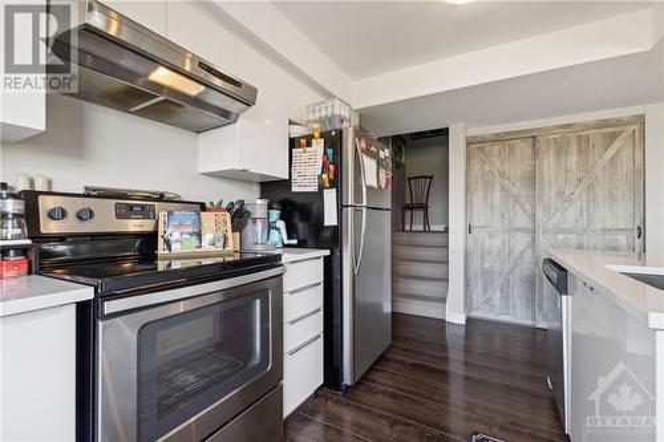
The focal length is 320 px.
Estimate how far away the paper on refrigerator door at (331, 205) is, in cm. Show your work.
Edges: (330, 188), (330, 226)
Actual size ~ 24.2 cm
Apparent size = 226 - 188 = 38 px
Depth = focal length * actual size / apparent size = 320 * 24.2 / 38 = 203.8 cm
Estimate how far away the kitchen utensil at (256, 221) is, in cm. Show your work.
Edges: (256, 199), (254, 248)
Actual size ~ 30.3 cm
Apparent size = sqrt((256 - 254)**2 + (248 - 199)**2) = 49 px
Depth = focal length * actual size / apparent size = 320 * 30.3 / 49 = 197.9 cm
